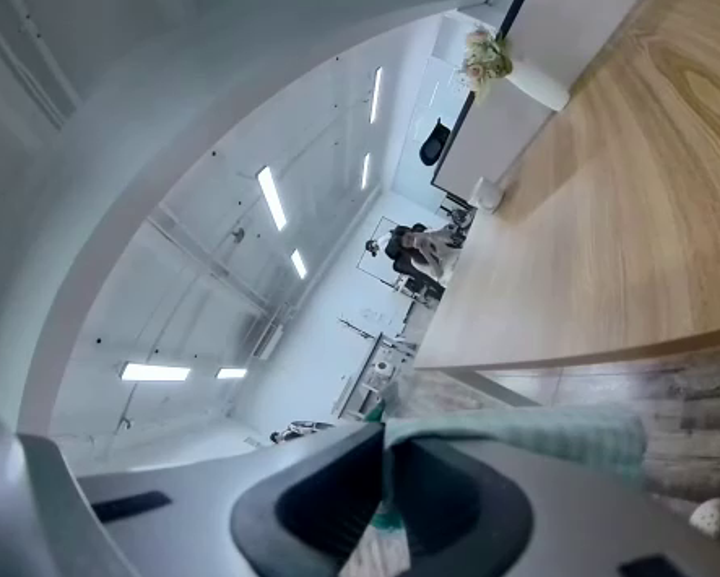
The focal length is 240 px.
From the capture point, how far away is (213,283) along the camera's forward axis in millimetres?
3680

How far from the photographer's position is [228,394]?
5.409 meters

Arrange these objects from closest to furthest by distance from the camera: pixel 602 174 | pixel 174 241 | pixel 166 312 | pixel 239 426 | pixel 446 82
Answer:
pixel 602 174 < pixel 174 241 < pixel 166 312 < pixel 446 82 < pixel 239 426

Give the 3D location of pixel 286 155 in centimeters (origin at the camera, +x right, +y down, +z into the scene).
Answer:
(-127.3, -226.5, 390.4)

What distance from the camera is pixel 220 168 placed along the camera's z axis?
114.02 inches

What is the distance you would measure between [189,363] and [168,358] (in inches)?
22.16

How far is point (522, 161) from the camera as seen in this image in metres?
0.615

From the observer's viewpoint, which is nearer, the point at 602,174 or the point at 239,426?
the point at 602,174

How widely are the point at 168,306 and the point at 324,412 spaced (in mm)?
3718

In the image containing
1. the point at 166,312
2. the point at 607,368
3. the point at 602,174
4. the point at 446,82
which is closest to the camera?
the point at 602,174

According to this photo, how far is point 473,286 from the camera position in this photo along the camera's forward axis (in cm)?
56.0

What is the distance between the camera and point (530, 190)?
46.9 cm

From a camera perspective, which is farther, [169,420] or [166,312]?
[169,420]

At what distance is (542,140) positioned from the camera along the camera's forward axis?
51.8 cm

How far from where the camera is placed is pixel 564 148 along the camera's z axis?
36.8cm

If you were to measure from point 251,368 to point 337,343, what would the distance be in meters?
2.203

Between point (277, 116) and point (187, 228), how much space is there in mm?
2044

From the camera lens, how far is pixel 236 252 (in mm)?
4012

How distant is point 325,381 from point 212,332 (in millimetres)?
2526

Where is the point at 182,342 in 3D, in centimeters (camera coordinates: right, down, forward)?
(-289.1, 83.1, 354.6)

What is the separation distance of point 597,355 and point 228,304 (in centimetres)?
499.3

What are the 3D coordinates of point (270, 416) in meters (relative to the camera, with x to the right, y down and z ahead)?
(-2.120, 2.932, 5.174)

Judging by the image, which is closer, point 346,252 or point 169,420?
point 169,420
